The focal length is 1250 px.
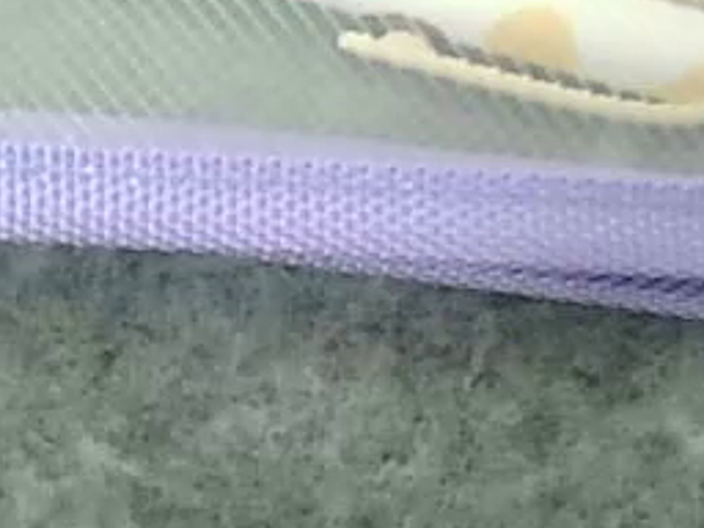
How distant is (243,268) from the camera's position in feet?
0.469

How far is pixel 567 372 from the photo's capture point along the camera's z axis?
0.480 ft

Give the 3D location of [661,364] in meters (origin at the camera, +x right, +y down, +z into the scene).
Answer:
(0.034, 0.012, 0.148)

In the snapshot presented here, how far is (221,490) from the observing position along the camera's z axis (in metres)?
0.138

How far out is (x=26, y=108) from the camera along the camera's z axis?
14.1 cm

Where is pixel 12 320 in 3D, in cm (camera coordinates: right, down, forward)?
(-3.8, 0.6, 13.8)

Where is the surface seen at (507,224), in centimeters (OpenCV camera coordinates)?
(1.6, -0.4, 13.7)

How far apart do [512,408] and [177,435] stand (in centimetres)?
3.8

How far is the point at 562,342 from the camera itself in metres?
0.147

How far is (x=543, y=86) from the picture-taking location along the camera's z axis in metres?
0.150

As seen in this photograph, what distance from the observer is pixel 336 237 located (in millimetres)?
133

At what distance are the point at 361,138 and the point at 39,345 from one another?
0.043m

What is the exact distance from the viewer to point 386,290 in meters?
0.145

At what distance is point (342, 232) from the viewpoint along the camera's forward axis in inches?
5.24

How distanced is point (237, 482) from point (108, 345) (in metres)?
0.021

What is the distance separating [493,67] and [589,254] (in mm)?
26
